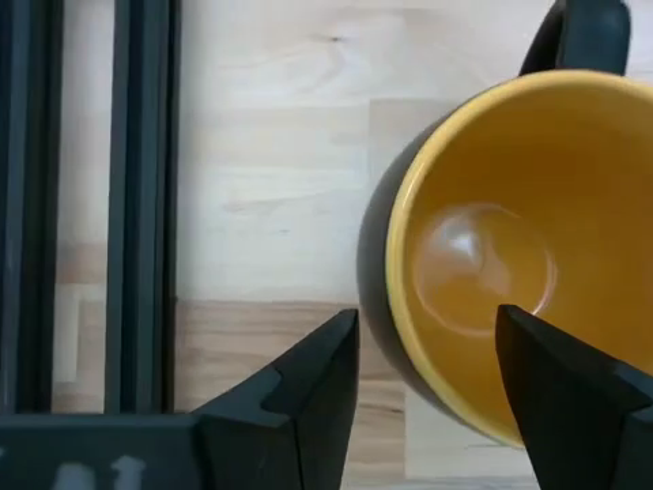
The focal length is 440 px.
Which direction, left or right, do you sweep the yellow-lined mug to get it farther from the gripper, as the camera sees it? Answer: right
Which direction, right or left in the image, do you nudge the yellow-lined mug to move it farther from the black frame bar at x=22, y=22? Answer: right
Scanning the photo from its left edge to its right, does the centre come after or before the black frame bar? Answer: after
Would the yellow-lined mug have a smaller row number than the black frame bar in an image array where row 0 is the top? Answer: no
